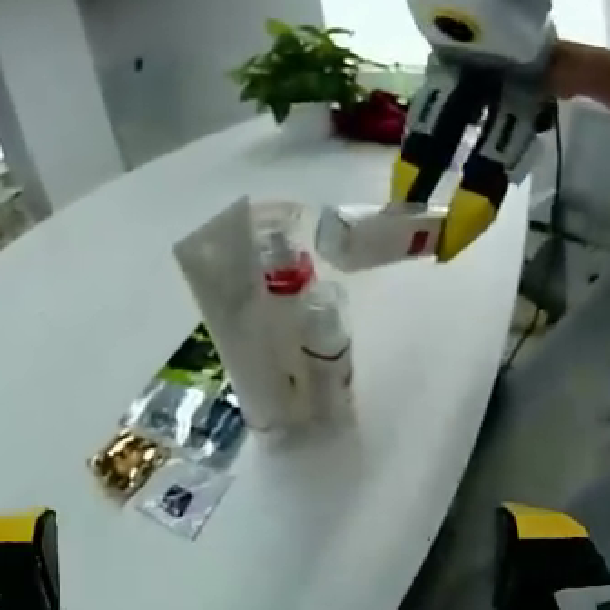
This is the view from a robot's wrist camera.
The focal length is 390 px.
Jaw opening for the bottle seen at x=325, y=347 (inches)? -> 1.3in
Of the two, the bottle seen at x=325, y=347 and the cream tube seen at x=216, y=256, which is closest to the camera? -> the cream tube
